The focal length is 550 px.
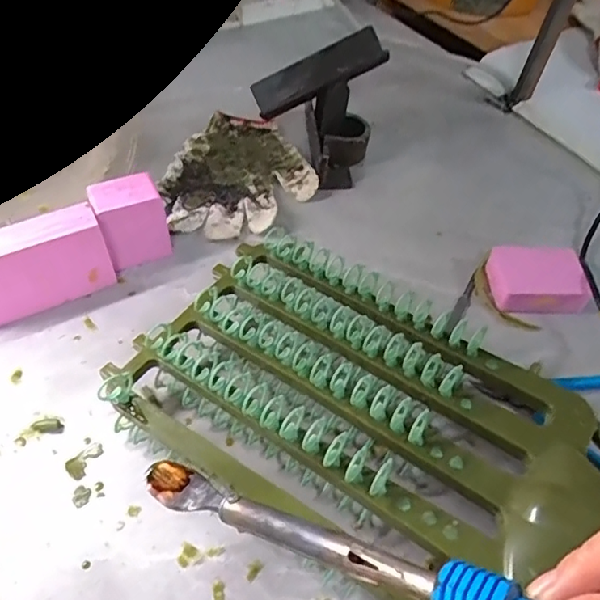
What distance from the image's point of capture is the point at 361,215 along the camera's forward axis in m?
0.564

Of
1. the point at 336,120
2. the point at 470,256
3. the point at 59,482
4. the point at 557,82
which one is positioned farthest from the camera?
the point at 557,82

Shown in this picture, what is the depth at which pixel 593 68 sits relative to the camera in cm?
78.3

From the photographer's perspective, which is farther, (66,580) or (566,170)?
(566,170)

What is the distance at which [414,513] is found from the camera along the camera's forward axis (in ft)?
1.020

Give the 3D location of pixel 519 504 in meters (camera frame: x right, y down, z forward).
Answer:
(0.124, 0.116, 0.312)

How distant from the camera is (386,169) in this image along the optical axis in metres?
0.613

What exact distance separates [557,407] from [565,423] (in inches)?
0.44

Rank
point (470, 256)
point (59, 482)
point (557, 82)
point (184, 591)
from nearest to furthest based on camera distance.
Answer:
point (184, 591), point (59, 482), point (470, 256), point (557, 82)

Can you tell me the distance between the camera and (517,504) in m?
0.312

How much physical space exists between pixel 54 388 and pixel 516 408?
1.112ft

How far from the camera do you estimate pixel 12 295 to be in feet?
1.414

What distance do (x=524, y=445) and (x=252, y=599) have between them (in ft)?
0.610

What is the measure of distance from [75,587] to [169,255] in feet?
0.896

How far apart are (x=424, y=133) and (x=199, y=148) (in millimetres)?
278

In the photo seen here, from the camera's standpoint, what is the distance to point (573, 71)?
2.422ft

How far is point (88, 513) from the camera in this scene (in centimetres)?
34.9

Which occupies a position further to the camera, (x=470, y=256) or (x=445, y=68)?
(x=445, y=68)

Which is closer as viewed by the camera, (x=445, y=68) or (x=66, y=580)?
(x=66, y=580)

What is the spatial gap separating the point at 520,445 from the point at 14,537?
0.316 m

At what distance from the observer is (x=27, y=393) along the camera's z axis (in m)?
0.404

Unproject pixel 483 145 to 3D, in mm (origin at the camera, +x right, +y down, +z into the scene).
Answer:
(224, -187, 671)

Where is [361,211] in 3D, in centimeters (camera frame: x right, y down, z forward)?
(6.3, -9.1, 56.8)
